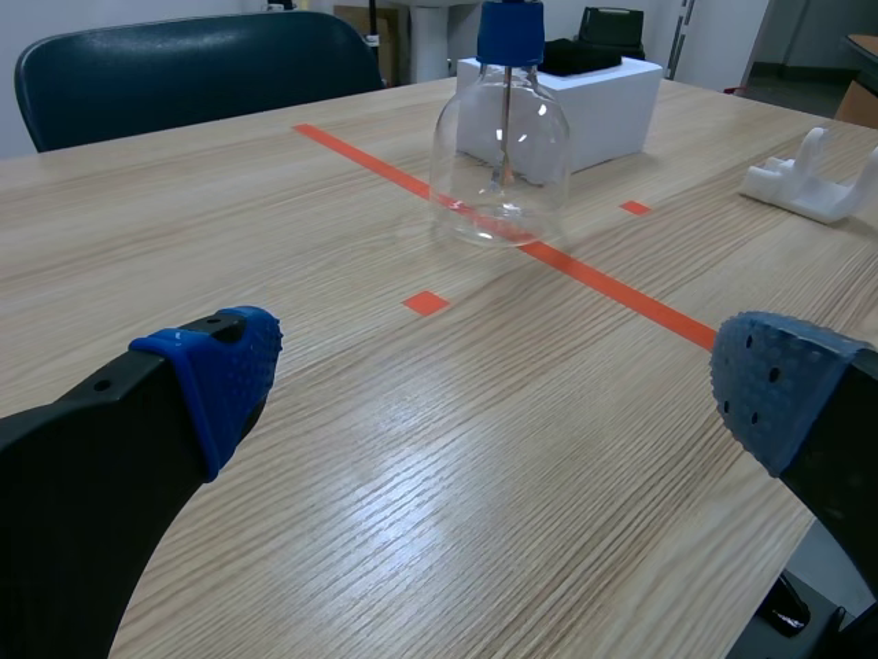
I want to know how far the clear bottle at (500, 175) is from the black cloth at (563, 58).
7.4 inches
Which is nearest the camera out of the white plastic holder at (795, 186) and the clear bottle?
The clear bottle
